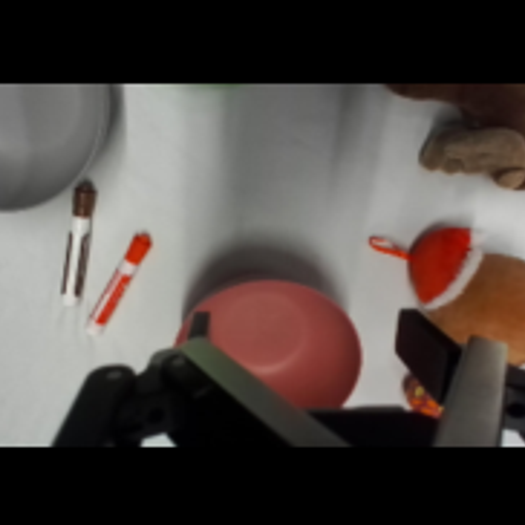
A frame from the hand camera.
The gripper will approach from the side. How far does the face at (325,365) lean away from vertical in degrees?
40 deg

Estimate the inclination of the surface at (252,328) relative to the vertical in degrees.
86 deg

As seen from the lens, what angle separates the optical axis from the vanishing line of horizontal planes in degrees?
70 deg

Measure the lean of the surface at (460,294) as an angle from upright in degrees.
47 deg

